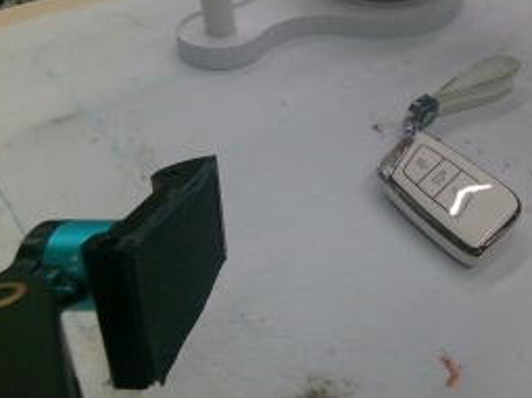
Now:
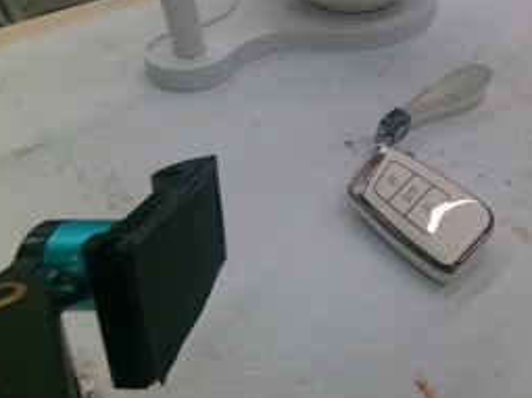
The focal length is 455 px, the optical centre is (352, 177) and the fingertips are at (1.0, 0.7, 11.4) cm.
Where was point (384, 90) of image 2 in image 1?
[413, 77]
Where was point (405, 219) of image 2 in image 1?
[434, 202]
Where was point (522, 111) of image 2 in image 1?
out of view
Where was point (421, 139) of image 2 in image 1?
[448, 126]
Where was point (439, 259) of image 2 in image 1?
[466, 242]
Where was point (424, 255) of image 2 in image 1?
[451, 237]
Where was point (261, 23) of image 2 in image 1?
[291, 7]
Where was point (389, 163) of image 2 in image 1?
[418, 147]
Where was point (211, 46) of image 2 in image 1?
[242, 27]
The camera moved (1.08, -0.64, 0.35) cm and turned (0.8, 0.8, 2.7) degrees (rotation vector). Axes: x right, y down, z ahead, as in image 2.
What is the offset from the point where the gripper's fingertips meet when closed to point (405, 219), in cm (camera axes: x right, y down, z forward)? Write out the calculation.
In image 1: (434, 202)
Lens distortion: small
With the camera's turn undone = (434, 202) rotated by (-0.8, -0.8, -2.7) degrees = (429, 205)
Disparity in x = 429 - 405 = 24 px
Pixels from centre = 429 - 352 = 77 px
Depth = (focal length × move right - pixels from centre × move ahead) / disparity = (455 × 1.08 - 77 × 0.35) / 24 = (491.4 - 26.95) / 24 = 464.45 / 24 = 19.4 cm
Right of the camera = (x - centre x) × depth / focal length = (405 - 352) × 19.4 / 455 = 2.3 cm
Down from the camera = (y - centre y) × depth / focal length = (219 - 177) × 19.4 / 455 = 1.8 cm
Offset = (right, down, depth) - fingertips = (2.3, 1.8, 19.4) - (1.0, 0.7, 11.4) = (1.3, 1.1, 8.0) cm
Would the fingertips close on that exact spot? no
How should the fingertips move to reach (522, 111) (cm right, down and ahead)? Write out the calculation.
In image 1: out of view, so can't triangulate
Depth ≈ 28.4 cm
Right of the camera = (x - centre x) × depth / focal length = (522 - 352) × 28.4 / 455 = 10.6 cm
Down from the camera = (y - centre y) × depth / focal length = (111 - 177) × 28.4 / 455 = -4.1 cm
Offset = (right, down, depth) - fingertips = (10.6, -4.1, 28.4) - (1.0, 0.7, 11.4) = (9.6, -4.8, 17.0) cm
Would the fingertips close on that exact spot? no
